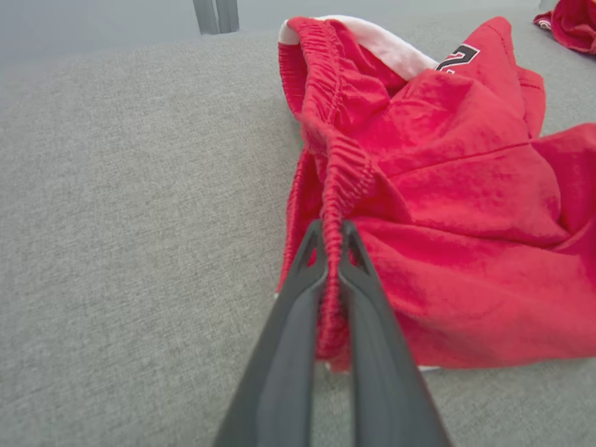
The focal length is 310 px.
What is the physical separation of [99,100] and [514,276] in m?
0.289

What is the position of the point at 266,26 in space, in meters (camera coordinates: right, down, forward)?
(-0.063, -0.403, 0.603)

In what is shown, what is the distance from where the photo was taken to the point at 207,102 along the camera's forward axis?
22.8 cm

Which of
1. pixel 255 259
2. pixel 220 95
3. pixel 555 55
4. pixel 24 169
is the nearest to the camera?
pixel 255 259

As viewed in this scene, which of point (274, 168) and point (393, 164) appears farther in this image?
point (274, 168)

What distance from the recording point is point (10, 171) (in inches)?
7.30

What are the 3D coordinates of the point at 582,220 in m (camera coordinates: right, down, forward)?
(0.154, -0.002, 0.148)

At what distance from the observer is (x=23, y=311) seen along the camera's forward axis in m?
0.141

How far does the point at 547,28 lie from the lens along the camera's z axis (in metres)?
0.378

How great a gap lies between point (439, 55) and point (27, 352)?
1.248ft

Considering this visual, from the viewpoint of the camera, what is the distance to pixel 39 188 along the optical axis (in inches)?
7.02

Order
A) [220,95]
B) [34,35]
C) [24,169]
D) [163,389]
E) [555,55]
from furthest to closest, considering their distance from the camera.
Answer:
[34,35] > [555,55] > [220,95] > [24,169] > [163,389]

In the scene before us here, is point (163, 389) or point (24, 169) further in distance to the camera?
point (24, 169)

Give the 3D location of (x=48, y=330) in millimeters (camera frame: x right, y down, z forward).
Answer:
(-108, 47, 137)

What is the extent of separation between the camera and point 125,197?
17.6 centimetres

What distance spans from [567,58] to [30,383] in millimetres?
550

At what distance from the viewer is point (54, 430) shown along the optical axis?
119mm

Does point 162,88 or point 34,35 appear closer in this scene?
point 162,88

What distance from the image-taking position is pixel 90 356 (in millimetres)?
132

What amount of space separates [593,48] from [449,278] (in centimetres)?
43.7

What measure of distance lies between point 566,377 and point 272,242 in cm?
16.5

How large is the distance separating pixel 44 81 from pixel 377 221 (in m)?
0.288

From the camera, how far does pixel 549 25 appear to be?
37.2 centimetres
